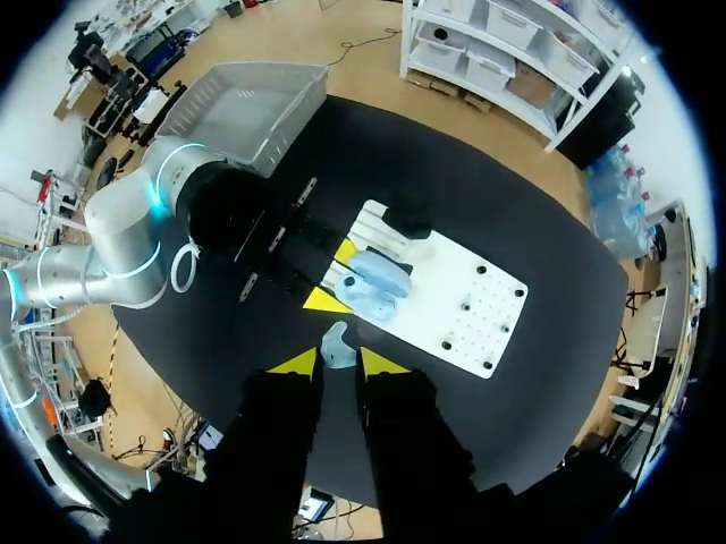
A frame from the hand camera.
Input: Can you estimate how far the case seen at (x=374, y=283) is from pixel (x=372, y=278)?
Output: 0.5 cm
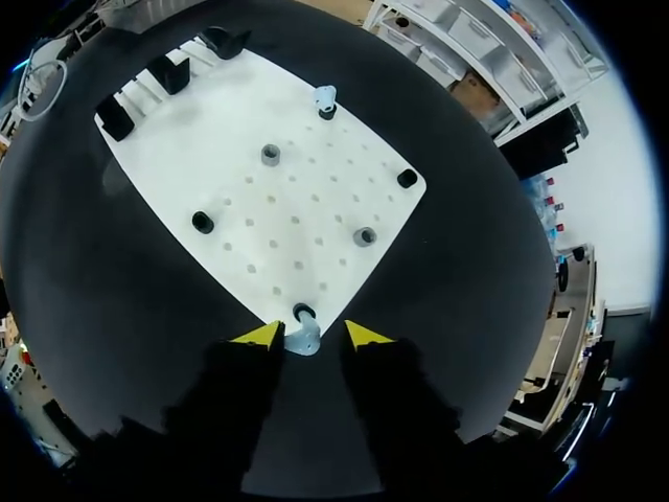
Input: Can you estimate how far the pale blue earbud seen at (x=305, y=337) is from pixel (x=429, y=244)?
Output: 12.4 cm
